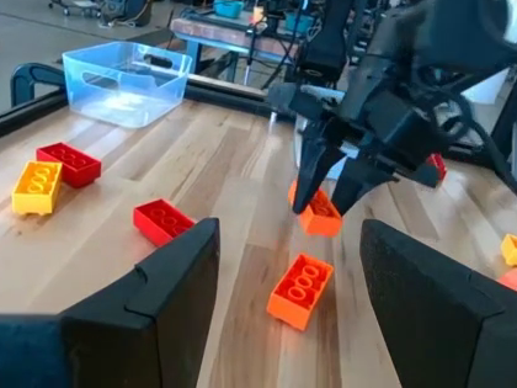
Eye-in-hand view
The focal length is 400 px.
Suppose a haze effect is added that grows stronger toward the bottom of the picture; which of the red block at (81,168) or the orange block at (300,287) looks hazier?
the orange block
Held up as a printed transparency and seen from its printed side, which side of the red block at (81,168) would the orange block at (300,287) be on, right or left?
right
